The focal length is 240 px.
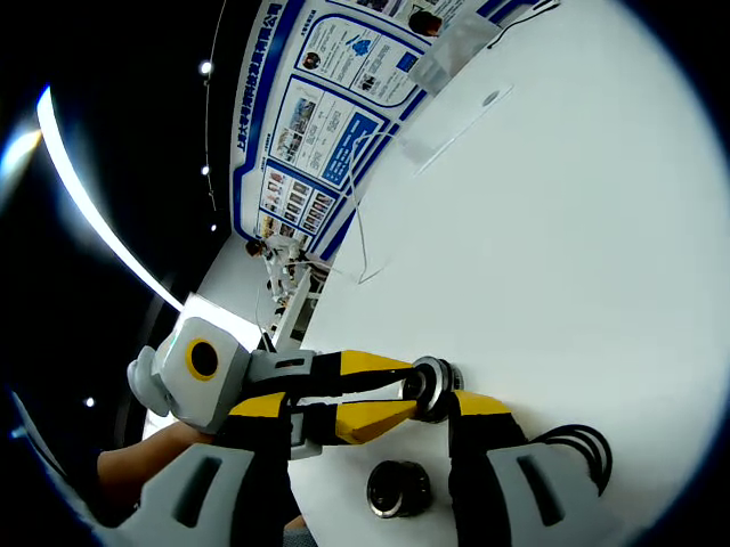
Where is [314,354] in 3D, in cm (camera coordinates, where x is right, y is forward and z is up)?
(-4.1, 17.1, -5.4)

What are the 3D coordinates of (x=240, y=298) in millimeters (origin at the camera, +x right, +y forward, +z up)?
(-2306, 3853, -273)

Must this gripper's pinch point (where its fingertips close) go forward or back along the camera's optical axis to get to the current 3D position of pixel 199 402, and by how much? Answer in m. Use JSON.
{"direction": "back", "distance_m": 0.024}

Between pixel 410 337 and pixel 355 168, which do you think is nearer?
pixel 410 337

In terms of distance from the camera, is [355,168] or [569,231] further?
[355,168]

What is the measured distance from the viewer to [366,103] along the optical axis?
5.634ft

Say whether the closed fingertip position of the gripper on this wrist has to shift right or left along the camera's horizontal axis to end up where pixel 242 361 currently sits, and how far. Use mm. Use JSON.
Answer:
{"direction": "left", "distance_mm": 97}

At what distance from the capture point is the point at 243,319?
3755 millimetres

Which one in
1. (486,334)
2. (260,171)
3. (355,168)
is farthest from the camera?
(260,171)

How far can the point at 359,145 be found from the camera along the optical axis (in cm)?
215.1

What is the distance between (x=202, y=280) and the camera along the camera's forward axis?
3.713 meters

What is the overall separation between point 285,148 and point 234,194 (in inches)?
57.85

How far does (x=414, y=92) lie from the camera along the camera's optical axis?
1.532 m

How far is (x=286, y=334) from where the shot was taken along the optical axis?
1998mm

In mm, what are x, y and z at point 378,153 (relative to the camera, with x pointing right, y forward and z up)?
(85, 2194, 1312)

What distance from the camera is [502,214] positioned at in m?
0.163

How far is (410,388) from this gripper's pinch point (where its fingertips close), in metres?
0.027

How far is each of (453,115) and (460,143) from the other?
0.170 meters

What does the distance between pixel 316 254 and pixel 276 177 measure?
158.5cm

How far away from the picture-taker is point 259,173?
9.009 ft

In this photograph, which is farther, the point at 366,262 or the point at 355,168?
the point at 355,168

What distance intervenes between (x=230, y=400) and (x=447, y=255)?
212 mm

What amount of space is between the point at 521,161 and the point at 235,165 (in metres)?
3.525

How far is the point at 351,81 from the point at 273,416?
2.311m

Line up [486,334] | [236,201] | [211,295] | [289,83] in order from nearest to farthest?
1. [486,334]
2. [289,83]
3. [236,201]
4. [211,295]

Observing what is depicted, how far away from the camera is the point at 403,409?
11.9 cm

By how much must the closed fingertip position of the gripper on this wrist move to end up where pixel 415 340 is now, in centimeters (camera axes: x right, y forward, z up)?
(3.5, 7.3, 1.3)
